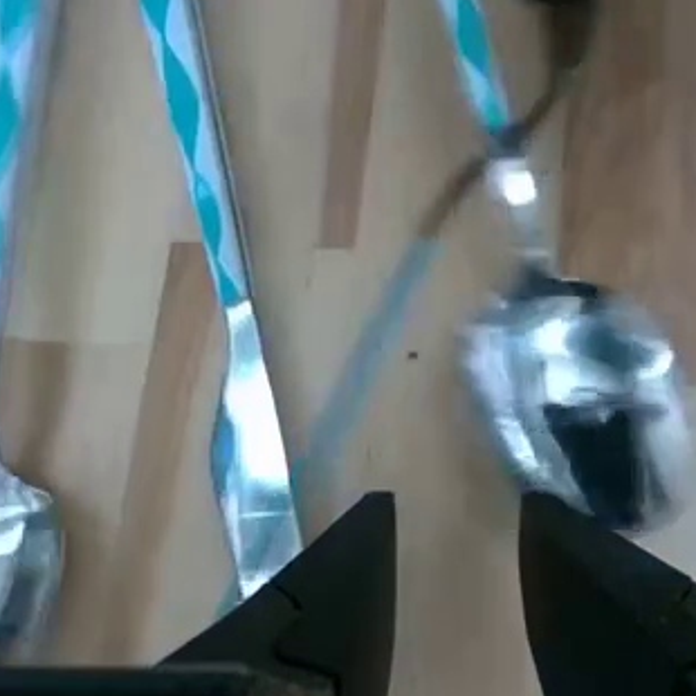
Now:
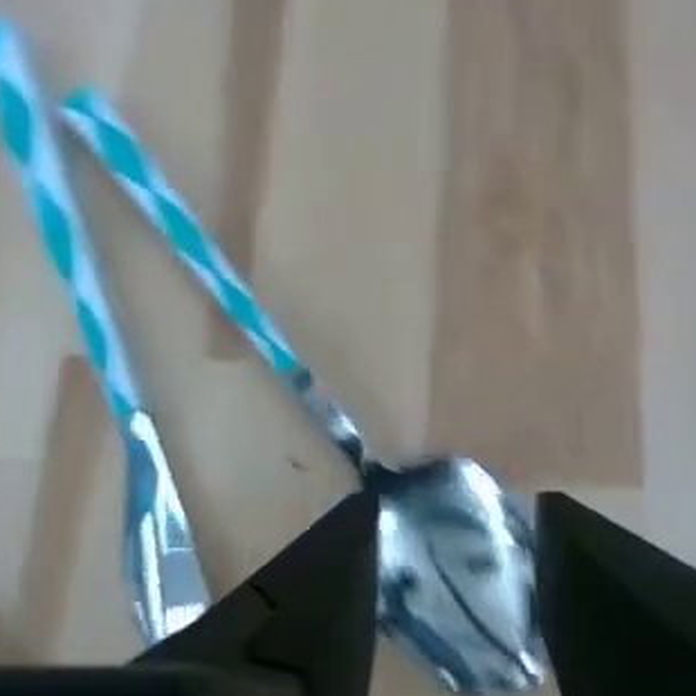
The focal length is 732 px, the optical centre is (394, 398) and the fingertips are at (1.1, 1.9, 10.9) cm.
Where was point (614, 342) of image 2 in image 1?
out of view
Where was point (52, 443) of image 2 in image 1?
[157, 330]
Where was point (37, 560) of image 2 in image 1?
[140, 452]
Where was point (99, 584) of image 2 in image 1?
[201, 479]
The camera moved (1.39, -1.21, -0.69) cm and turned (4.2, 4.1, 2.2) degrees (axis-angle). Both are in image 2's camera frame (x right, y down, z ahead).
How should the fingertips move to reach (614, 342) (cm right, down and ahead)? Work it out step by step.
Same point in image 1: out of view, so can't triangulate
Depth by eye ≈ 15.9 cm
Right of the camera = (x - centre x) · depth / focal length = (614 - 394) · 15.9 / 732 = 4.8 cm
Down from the camera = (y - centre y) · depth / focal length = (342 - 398) · 15.9 / 732 = -1.2 cm
Offset = (right, down, depth) - fingertips = (4.8, -1.2, 15.9) - (1.1, 1.9, 10.9) = (3.7, -3.1, 5.0) cm
If I closed now, would that point be between the fingertips? no
